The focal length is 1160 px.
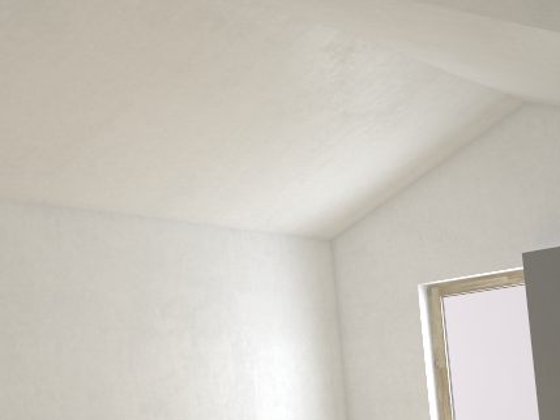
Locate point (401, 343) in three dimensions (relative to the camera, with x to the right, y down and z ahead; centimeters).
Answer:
(123, 136, 1173)

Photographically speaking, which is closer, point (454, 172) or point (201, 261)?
point (201, 261)

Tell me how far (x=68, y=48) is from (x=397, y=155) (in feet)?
14.3

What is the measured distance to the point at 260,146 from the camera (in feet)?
32.2

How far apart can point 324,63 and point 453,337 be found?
3.80 meters

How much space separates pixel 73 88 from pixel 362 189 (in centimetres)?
422

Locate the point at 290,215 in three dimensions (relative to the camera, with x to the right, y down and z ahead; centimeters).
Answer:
(10, 7, 1135)

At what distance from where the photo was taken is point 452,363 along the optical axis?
38.1 ft

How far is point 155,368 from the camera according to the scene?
9841 millimetres

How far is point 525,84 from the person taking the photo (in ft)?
31.8

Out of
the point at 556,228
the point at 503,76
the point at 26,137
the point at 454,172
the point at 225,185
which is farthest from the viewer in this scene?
the point at 454,172

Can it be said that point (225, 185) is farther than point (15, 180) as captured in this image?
Yes

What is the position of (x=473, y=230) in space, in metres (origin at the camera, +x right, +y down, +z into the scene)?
(1.87, 0.21, 11.38)

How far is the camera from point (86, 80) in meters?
7.92

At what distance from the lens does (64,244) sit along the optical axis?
30.4 feet

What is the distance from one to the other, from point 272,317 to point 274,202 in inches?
46.1

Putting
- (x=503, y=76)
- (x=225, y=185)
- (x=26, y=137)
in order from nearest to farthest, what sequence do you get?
(x=26, y=137)
(x=503, y=76)
(x=225, y=185)

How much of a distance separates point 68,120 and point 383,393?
16.5 ft

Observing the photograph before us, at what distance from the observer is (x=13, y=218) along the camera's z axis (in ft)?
29.2

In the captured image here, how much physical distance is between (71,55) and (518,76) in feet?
11.8

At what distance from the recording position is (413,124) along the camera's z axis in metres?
10.6

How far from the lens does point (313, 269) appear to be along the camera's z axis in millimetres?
12010

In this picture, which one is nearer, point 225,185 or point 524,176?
point 225,185
